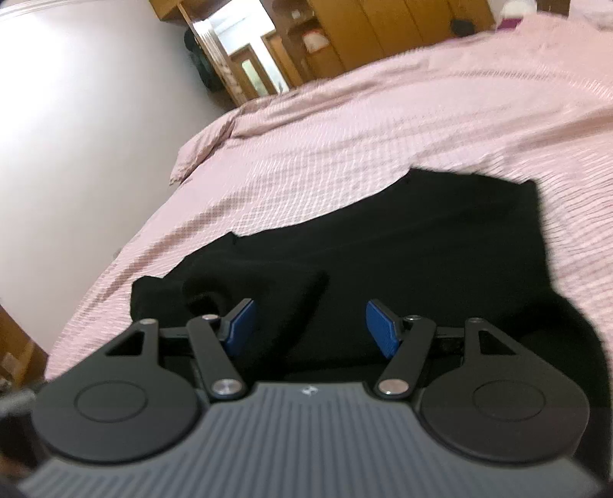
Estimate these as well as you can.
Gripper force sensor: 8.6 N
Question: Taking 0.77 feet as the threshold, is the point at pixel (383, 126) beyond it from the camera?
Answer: Yep

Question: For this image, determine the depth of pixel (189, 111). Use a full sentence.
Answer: Pixel (189, 111) lies at roughly 8.1 feet from the camera.

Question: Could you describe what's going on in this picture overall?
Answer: A robot's dark gripper with blue-tipped fingers is pointed at a black piece of clothing spread out on a bed. The bed has a pale pink, textured cover, and wooden furniture and a plain light wall are visible behind it.

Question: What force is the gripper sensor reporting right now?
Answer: 8.6 N

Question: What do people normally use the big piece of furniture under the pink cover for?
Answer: It looks like a bed, which is normally used for sleeping or resting.

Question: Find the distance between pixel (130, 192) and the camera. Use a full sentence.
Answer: Pixel (130, 192) has a depth from the camera of 5.8 feet.

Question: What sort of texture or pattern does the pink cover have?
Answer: It has a fine, rippled texture with pale pink and whitish lines running across it.

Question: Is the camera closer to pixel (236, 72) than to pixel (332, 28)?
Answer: Nope

